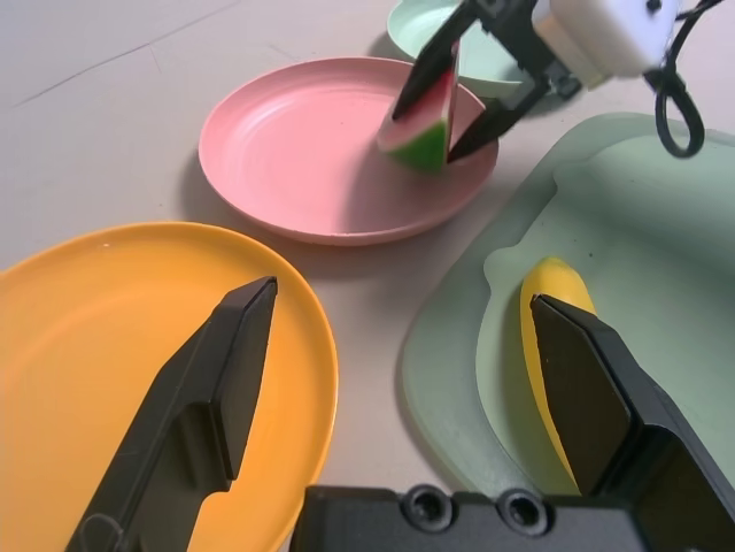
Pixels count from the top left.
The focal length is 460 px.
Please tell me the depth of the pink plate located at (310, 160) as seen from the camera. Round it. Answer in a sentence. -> The distance from the camera to the pink plate located at (310, 160) comes out to 32 cm.
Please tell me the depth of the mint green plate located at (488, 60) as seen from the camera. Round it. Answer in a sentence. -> The distance from the camera to the mint green plate located at (488, 60) comes out to 40 cm.
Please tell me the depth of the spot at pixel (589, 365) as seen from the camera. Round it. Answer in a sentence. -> The distance from the camera to the spot at pixel (589, 365) comes out to 9 cm.
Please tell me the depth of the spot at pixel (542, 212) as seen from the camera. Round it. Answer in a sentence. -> The distance from the camera to the spot at pixel (542, 212) comes out to 29 cm.
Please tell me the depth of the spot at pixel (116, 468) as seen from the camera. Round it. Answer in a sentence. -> The distance from the camera to the spot at pixel (116, 468) comes out to 7 cm.
